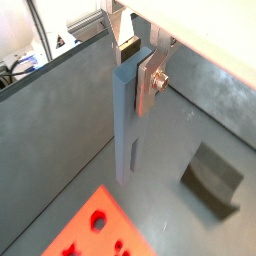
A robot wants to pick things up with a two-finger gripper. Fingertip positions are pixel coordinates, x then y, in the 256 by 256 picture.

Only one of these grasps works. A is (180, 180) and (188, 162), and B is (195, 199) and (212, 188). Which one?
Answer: B

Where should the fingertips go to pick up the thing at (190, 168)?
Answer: [[201, 206], [209, 185]]

